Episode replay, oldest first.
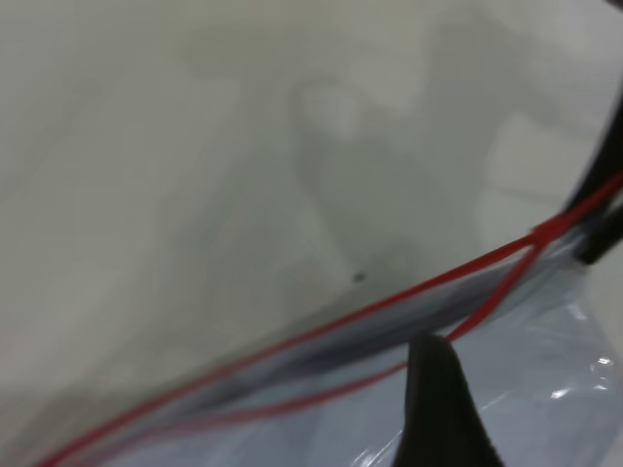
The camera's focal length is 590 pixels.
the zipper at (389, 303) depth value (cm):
33.3
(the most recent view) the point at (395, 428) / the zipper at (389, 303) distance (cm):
6.8
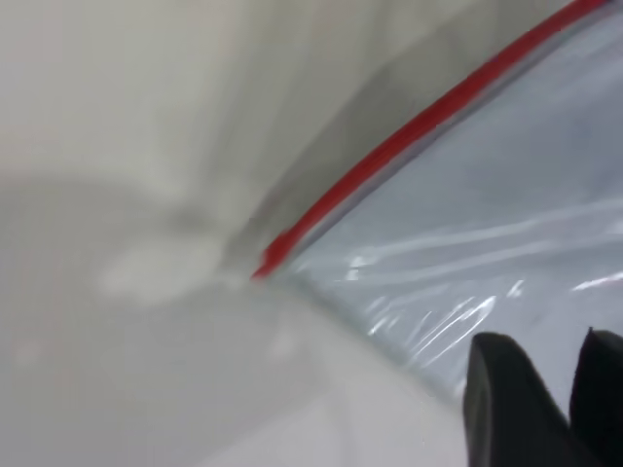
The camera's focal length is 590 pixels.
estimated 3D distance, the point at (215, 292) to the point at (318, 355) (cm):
5.5
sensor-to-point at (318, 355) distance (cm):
26.5
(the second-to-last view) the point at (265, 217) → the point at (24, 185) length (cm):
11.6
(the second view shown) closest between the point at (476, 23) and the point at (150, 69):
point at (150, 69)
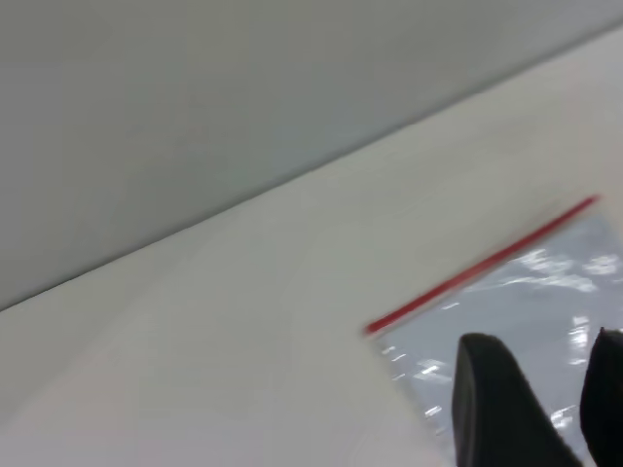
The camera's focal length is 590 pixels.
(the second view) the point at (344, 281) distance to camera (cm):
26.6
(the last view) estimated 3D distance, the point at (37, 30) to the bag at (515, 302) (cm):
52.1
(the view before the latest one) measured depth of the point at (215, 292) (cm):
24.8
